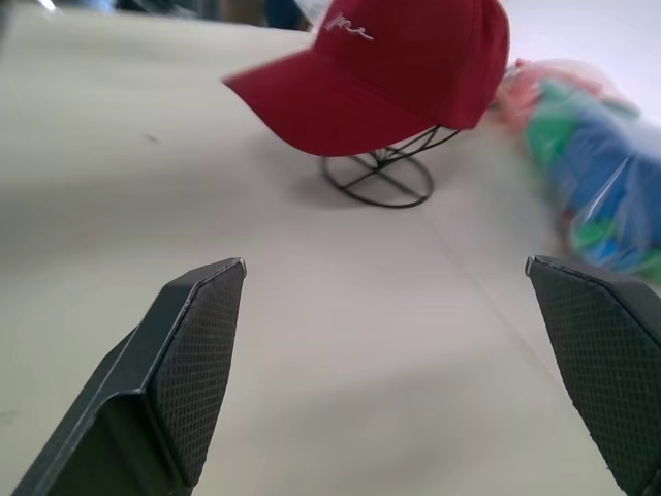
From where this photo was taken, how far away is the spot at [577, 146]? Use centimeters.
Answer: 40.1
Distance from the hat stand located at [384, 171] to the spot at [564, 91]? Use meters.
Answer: 0.243
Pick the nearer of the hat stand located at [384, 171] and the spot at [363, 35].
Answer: spot at [363, 35]
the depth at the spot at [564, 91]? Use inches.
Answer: 18.9
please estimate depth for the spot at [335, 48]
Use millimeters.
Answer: 368
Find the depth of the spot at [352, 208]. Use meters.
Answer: 0.392
